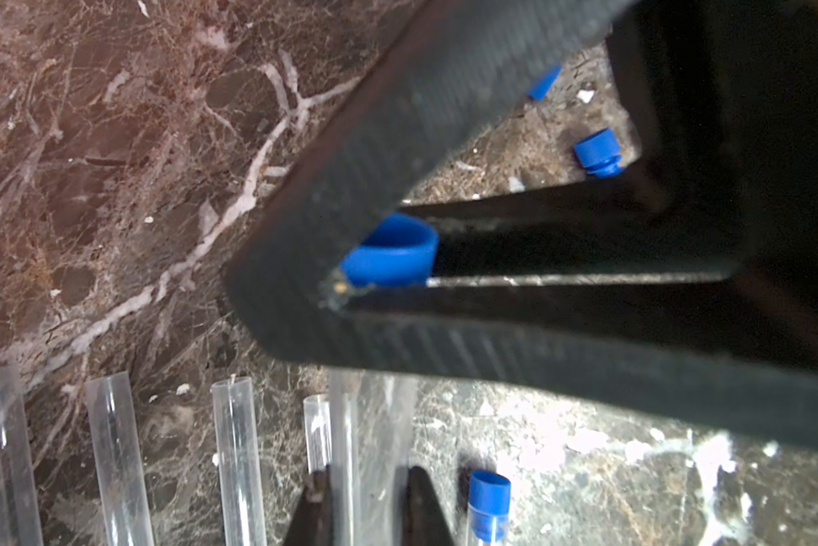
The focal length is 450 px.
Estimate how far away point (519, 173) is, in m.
0.190
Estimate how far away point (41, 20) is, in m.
0.191
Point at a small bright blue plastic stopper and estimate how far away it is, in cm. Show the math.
Location: (490, 487)
Edge pixels: (486, 540), (491, 472)
Size in the image = sqrt((491 - 486)**2 + (540 - 472)**2) = 68 px
Real size ~ 2.5 cm
Depth = focal length * real size / size in the image = 450 * 2.5 / 68 = 16.5 cm
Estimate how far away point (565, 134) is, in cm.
19.2
